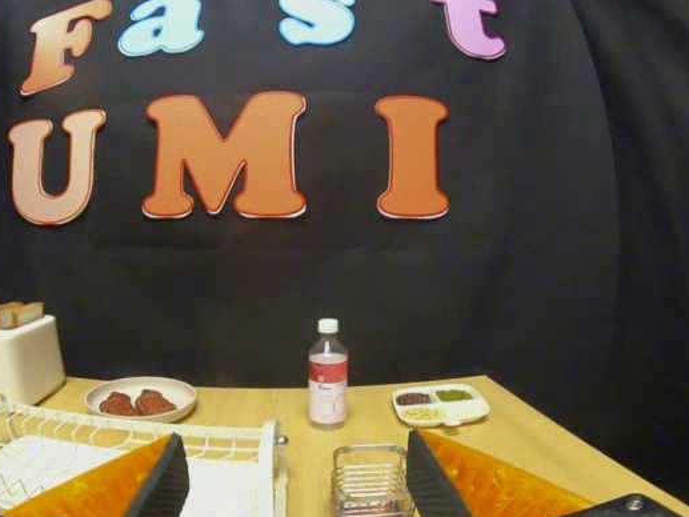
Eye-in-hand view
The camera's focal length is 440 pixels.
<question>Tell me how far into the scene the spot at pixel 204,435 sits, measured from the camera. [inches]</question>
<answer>~18.3 in</answer>
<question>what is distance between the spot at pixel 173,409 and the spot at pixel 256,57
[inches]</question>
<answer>~32.4 in</answer>
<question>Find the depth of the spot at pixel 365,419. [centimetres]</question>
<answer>~65.9 cm</answer>
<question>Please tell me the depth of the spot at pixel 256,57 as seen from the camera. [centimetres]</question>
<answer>~84.4 cm</answer>
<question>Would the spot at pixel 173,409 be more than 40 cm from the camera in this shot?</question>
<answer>Yes</answer>
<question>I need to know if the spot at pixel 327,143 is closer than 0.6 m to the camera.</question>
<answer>No</answer>
